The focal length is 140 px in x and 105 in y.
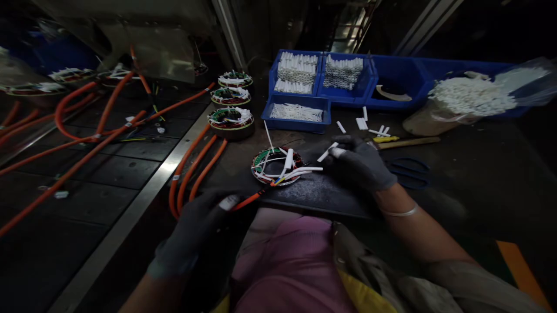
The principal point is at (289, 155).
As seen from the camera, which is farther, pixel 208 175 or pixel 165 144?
pixel 165 144

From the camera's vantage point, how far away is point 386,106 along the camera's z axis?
1.449 ft

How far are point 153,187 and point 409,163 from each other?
0.687 m

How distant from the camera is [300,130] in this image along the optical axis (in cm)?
41.7

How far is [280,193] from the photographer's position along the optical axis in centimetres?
33.9

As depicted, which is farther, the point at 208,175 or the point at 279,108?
the point at 279,108

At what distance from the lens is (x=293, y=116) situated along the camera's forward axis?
1.439ft

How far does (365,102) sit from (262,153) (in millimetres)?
394

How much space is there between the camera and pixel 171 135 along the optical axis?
425 mm

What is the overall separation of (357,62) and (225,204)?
26.65 inches

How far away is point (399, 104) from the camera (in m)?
0.435

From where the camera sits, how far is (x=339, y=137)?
281mm

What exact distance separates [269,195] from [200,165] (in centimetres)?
22.1

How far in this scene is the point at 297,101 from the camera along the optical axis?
469 mm

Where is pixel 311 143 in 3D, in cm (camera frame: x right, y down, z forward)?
(6.8, -4.8, 41.2)

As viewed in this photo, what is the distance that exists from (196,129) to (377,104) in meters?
0.584

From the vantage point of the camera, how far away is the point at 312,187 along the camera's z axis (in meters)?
0.345

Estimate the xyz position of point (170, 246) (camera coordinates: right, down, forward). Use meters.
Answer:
(-0.187, 0.191, 0.215)

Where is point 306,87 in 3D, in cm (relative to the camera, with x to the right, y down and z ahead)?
(5.8, -30.8, 46.7)

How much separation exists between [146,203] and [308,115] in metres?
0.537
